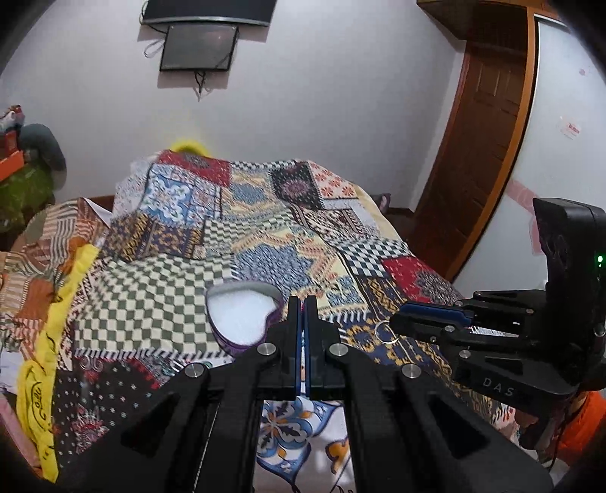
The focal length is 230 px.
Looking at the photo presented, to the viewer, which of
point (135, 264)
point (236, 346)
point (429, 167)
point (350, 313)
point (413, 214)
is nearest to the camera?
point (236, 346)

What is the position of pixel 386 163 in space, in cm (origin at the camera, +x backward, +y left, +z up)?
(-181.9, -71.1, 69.3)

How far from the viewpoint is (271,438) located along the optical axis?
148 millimetres

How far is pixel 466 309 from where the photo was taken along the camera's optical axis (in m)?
0.144

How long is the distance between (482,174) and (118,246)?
7.156ft

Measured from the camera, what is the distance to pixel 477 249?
1064mm

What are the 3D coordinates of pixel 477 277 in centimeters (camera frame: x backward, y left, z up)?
(-105.2, -99.3, -18.6)

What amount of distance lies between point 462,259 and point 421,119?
1.295 metres

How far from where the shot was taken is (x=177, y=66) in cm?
81.4

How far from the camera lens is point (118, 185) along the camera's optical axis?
0.447m

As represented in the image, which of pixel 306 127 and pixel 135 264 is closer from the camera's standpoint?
pixel 135 264

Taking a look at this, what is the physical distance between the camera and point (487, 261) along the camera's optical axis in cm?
98.8

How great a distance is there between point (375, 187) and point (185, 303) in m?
1.925

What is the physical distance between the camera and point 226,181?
67.9cm

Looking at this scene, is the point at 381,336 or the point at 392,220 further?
the point at 392,220

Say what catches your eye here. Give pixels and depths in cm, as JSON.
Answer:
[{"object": "wooden door", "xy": [473, 170], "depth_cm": 149.3}, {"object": "box", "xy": [242, 314], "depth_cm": 27.0}]

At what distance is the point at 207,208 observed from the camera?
0.527m

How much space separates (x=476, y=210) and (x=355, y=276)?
1.797 metres
